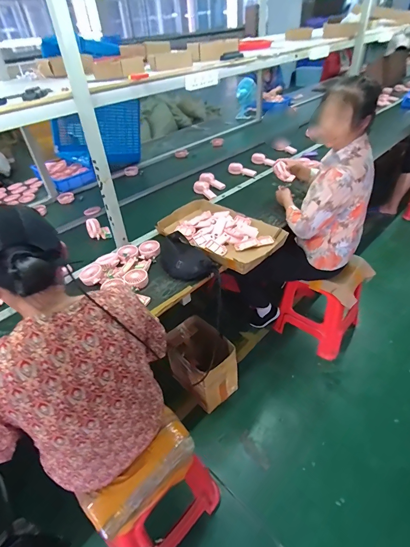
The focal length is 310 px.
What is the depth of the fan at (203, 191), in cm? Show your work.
Edges: (193, 184), (216, 196)
True span ~ 14.0 cm
Span in the image = sqrt((216 - 193)**2 + (196 - 184)**2) = 26 px
Depth = focal length * true span / span in the image = 310 * 14.0 / 26 = 166.9 cm
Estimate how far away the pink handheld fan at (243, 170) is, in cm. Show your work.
Edges: (227, 167), (256, 171)
True span ~ 17.2 cm
Span in the image = sqrt((256 - 227)**2 + (171 - 167)**2) = 29 px
Depth = focal length * true span / span in the image = 310 * 17.2 / 29 = 183.9 cm
